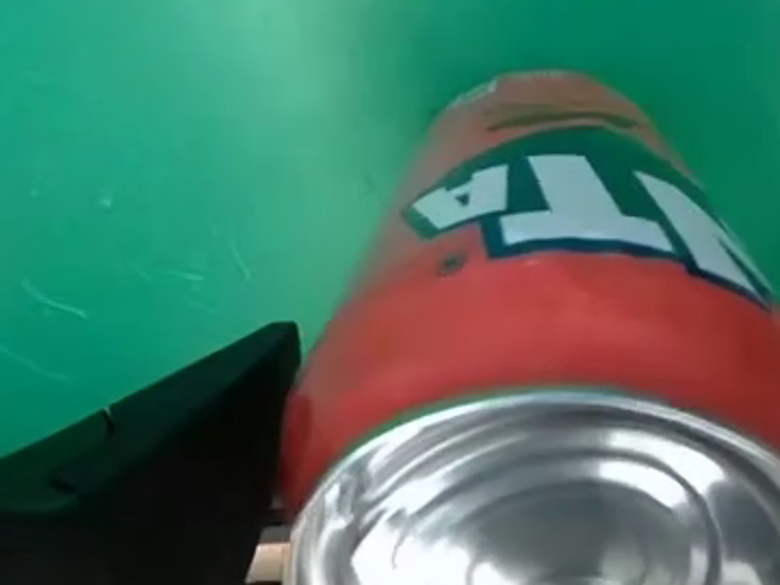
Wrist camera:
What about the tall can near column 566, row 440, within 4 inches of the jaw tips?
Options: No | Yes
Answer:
Yes
